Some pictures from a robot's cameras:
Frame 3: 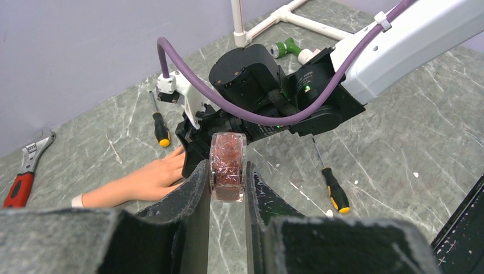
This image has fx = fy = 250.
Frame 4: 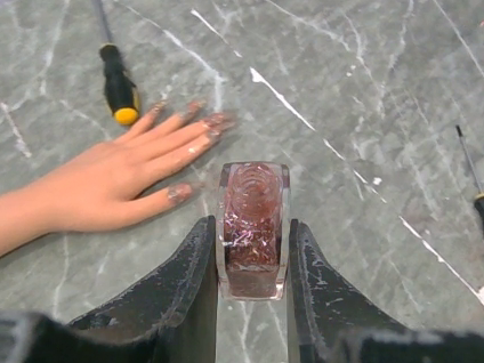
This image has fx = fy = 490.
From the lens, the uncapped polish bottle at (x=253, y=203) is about 14 cm away.
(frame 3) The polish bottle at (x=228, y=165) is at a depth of 13 cm.
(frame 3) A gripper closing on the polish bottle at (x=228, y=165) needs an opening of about 2 cm.
